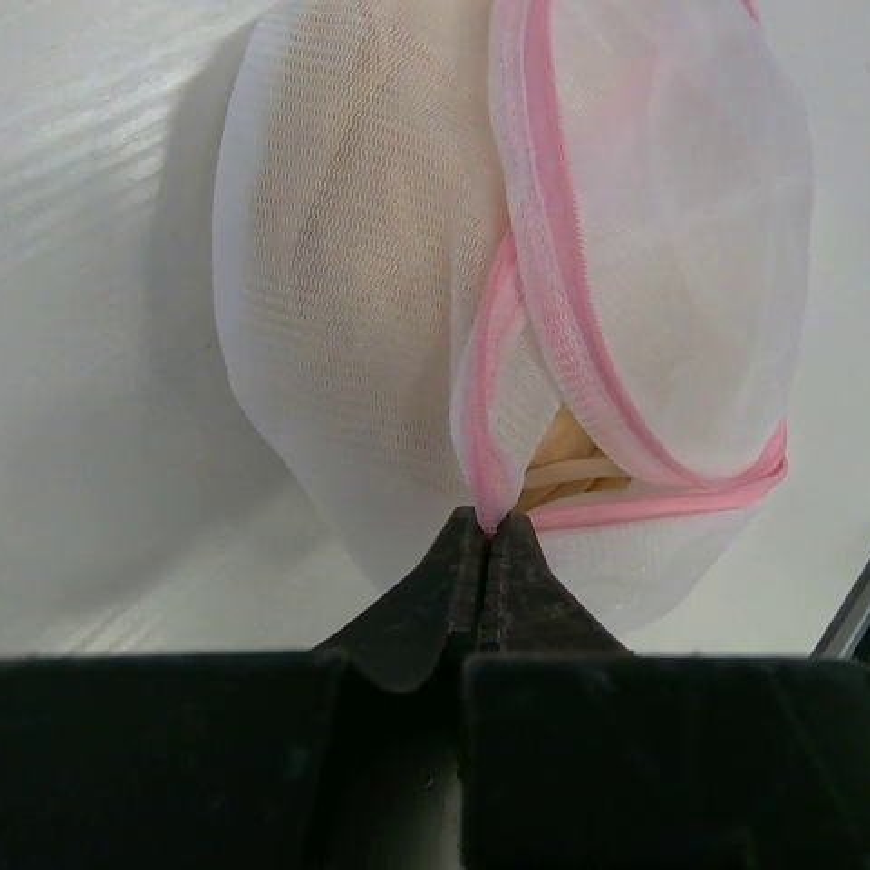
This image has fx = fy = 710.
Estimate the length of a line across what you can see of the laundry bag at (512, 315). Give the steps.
Physical span ≈ 14.8 cm
Opposite edges: (218, 315), (802, 315)
Span in pixels = 802 − 218 = 584 px
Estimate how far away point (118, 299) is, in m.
0.160
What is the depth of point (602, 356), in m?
0.149
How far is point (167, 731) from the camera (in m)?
0.032
